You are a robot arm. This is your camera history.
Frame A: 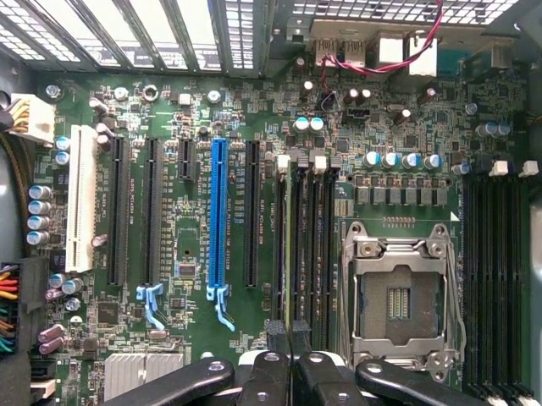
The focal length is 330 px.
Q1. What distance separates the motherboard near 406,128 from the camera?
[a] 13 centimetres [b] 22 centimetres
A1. b

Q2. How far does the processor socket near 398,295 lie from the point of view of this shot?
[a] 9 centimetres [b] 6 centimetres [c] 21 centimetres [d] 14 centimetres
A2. c

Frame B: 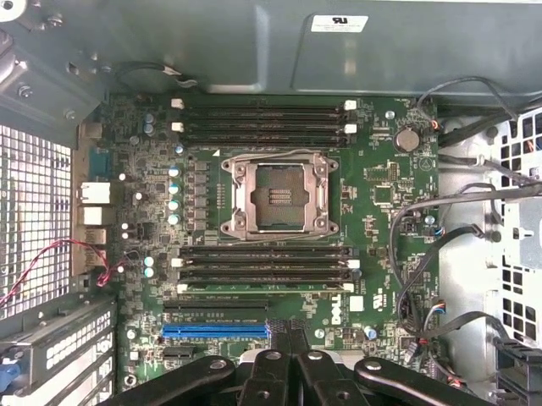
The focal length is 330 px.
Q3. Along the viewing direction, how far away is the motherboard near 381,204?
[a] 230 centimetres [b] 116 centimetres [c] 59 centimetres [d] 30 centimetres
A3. d

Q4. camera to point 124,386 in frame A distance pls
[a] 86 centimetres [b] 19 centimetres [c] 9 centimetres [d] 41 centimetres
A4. b

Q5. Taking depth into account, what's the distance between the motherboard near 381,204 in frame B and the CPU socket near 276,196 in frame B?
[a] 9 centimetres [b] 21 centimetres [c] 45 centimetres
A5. a

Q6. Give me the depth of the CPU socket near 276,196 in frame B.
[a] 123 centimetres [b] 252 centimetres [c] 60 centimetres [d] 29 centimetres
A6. d

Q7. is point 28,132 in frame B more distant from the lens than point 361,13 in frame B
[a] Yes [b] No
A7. a

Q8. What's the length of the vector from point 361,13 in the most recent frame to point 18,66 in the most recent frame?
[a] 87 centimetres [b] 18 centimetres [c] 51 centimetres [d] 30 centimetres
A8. b

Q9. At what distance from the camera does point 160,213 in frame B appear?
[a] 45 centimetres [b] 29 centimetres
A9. b

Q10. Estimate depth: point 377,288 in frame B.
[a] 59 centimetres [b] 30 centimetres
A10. b

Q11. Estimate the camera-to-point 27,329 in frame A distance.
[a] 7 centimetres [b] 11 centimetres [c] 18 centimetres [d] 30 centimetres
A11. c

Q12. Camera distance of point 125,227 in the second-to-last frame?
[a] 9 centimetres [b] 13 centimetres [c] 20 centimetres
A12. c

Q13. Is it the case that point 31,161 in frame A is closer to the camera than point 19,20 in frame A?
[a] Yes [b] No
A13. b

